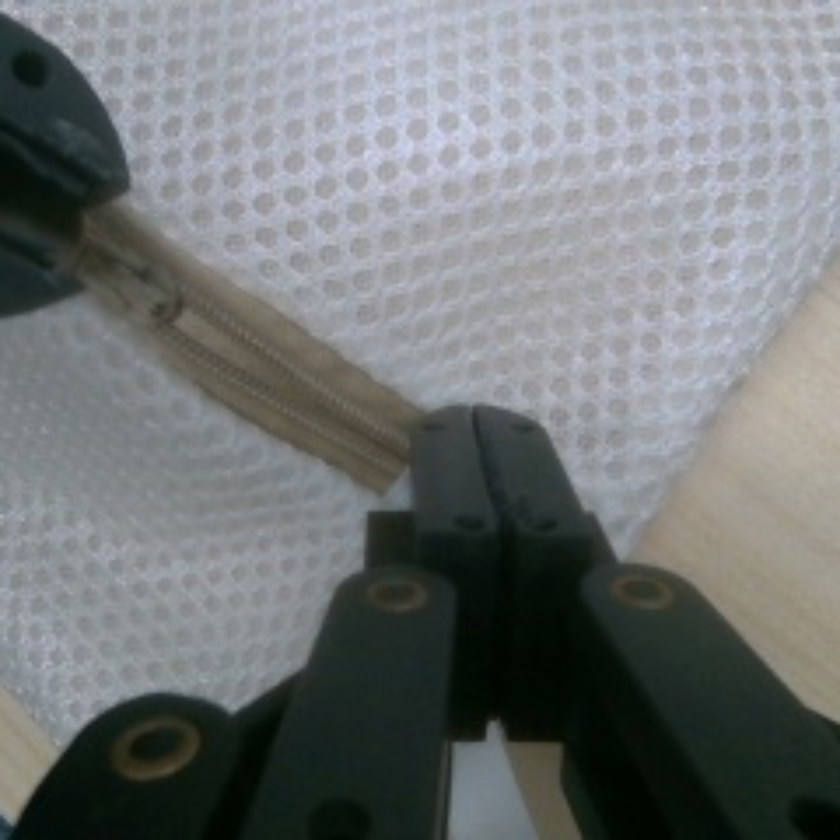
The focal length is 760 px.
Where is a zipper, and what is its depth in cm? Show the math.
Location: (264, 369)
Opposite edges: (213, 393), (270, 308)
Size in the image = √((270 - 213)² + (393 - 308)²) = 102 px
True size ≈ 1.4 cm
Distance from the camera = focal length × true size / size in the image = 760 × 1.4 / 102 = 10.4 cm
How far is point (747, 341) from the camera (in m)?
0.100
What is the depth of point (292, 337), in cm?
10.8
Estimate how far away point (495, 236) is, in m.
0.105
